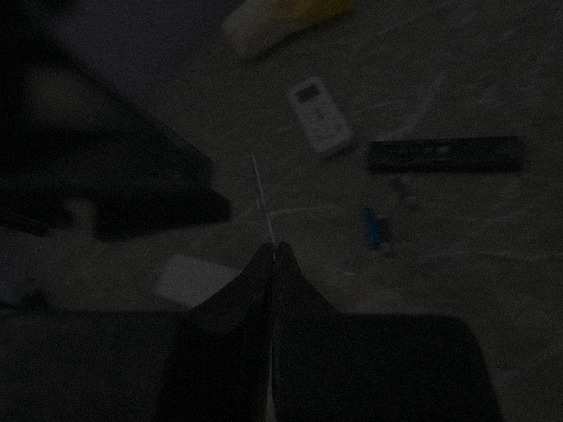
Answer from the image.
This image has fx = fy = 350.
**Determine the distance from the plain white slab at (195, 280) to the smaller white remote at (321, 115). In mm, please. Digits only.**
249

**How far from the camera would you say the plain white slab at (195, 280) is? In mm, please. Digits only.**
388

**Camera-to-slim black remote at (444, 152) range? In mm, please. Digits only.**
357

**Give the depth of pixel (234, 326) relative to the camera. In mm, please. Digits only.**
60

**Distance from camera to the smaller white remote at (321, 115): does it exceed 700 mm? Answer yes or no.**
no

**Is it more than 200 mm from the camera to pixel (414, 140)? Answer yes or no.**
yes

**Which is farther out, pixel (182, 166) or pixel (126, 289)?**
pixel (126, 289)

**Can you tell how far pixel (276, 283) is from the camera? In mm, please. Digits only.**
98

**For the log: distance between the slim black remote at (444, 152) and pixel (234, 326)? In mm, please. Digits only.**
351

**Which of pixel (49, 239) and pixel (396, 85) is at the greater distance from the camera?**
pixel (49, 239)

